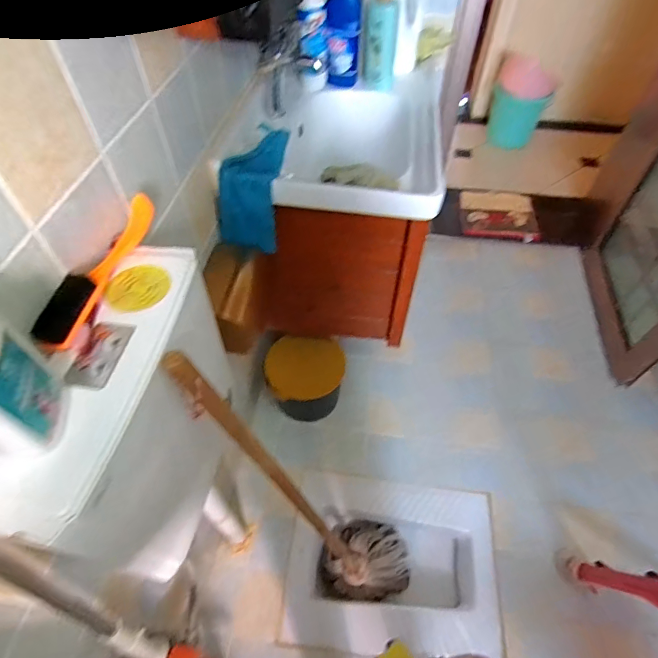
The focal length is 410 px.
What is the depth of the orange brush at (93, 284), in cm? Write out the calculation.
Edges: (147, 194), (44, 347)
True size across the line of sight ≈ 22.4 cm
Size in the image = √((147 - 44)² + (347 - 194)²) = 184 px
Depth = focal length × true size / size in the image = 410 × 22.4 / 184 = 49.9 cm
